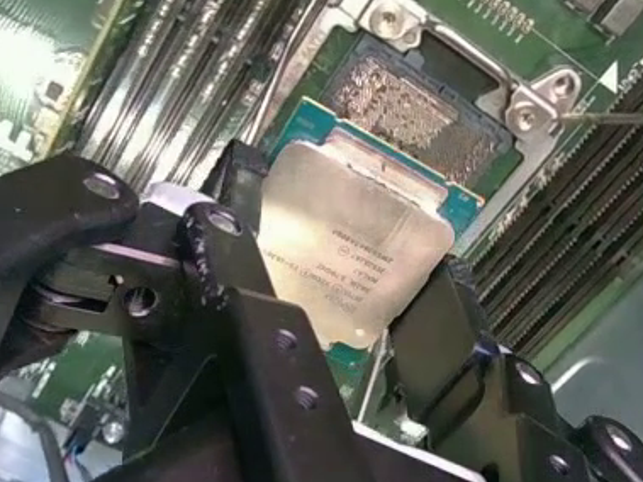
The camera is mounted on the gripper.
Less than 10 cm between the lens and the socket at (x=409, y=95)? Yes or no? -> No.
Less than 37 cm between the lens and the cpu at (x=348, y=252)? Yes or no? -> Yes.
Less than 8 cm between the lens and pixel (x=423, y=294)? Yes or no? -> No.
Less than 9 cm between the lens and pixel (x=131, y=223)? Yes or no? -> No.
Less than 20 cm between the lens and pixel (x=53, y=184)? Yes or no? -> Yes.
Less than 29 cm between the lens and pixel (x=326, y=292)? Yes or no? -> Yes.
